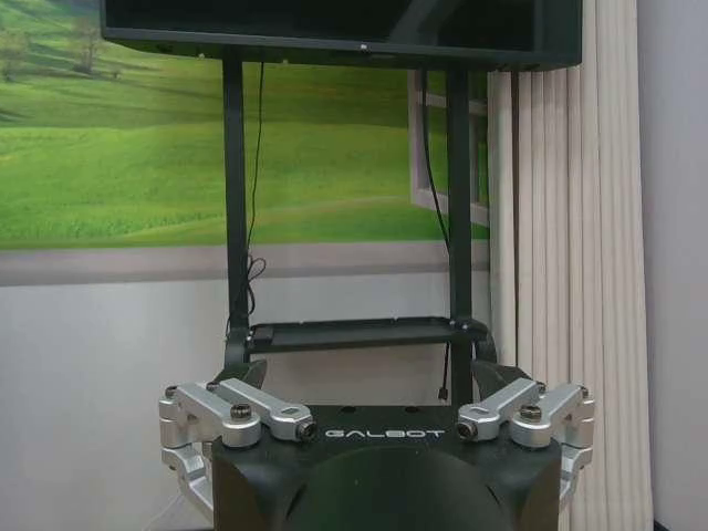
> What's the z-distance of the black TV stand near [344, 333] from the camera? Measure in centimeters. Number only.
88.0
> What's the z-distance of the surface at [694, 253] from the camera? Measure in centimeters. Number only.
95.5
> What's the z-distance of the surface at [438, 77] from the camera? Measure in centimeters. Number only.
111.7
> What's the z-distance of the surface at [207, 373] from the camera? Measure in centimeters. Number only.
108.1
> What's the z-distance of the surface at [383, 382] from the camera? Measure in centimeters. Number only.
113.6
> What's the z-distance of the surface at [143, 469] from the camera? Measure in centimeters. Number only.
107.3
